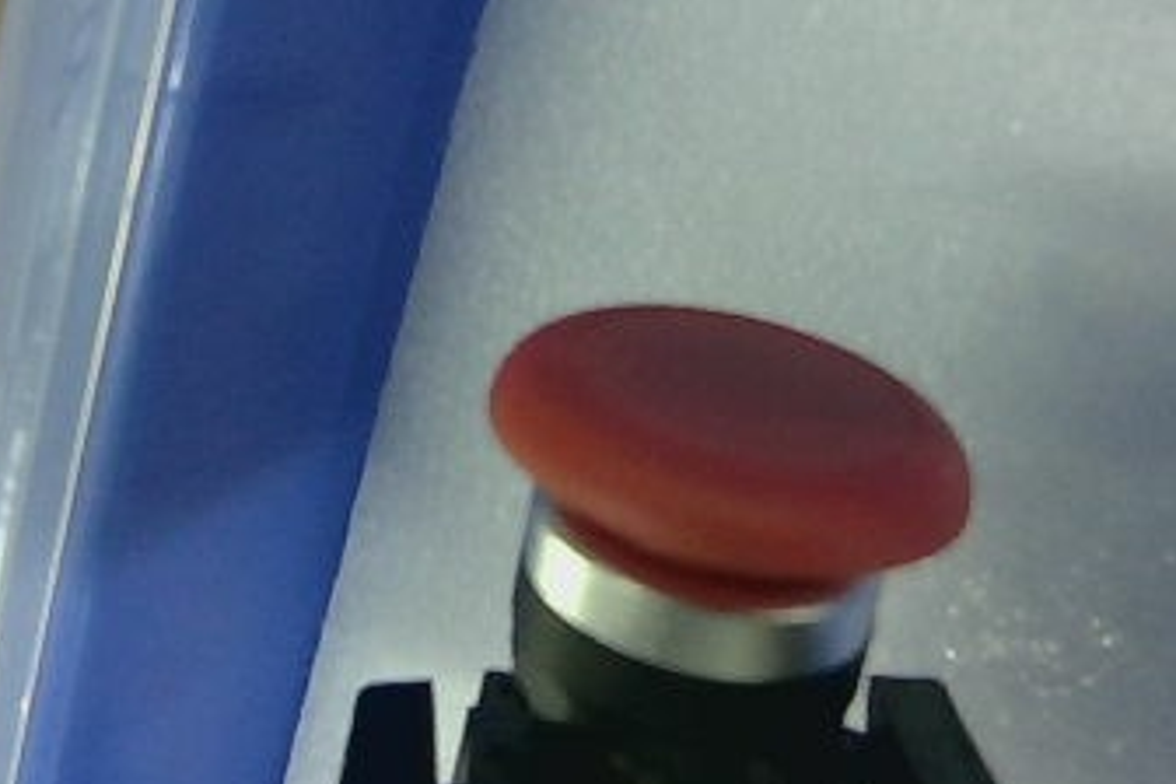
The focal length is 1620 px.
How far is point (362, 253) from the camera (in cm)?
19.8
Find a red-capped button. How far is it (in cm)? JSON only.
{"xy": [733, 456], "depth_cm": 13.5}
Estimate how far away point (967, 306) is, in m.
0.197
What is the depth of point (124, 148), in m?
0.167
